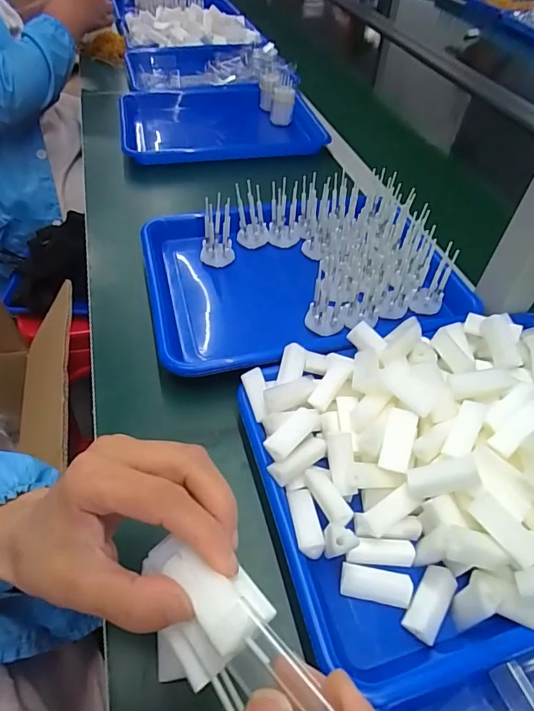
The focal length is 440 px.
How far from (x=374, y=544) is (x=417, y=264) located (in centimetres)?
30.9

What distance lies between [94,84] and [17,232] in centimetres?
35.4

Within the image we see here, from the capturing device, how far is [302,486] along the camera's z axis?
0.327 metres

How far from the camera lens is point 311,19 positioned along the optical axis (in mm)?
2134

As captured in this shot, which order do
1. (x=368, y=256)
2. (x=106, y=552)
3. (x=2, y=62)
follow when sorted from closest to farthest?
(x=106, y=552) < (x=368, y=256) < (x=2, y=62)

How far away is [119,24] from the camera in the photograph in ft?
3.606

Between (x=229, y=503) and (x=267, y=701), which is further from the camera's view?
(x=229, y=503)

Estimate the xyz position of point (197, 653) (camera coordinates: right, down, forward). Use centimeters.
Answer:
(-2.9, 12.6, 18.6)

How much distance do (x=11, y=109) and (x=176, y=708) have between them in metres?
0.935

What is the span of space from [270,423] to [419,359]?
12.7cm

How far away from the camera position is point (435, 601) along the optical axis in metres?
0.287

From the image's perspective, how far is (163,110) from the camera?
33.09 inches

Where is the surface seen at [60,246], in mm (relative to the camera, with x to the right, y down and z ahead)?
(-400, -212, 853)

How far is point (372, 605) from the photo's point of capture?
0.963ft

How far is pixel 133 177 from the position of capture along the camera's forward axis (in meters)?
0.681

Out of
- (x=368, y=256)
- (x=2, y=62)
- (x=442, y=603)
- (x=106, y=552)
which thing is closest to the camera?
(x=106, y=552)

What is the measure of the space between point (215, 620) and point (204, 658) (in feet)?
0.078

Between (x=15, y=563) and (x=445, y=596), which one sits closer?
(x=15, y=563)

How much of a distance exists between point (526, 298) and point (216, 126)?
65.9 centimetres

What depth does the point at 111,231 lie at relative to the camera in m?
0.724

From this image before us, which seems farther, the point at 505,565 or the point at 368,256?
the point at 368,256

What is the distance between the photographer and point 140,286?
771 mm

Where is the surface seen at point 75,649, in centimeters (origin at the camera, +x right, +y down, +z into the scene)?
(-17.4, 26.7, 40.1)
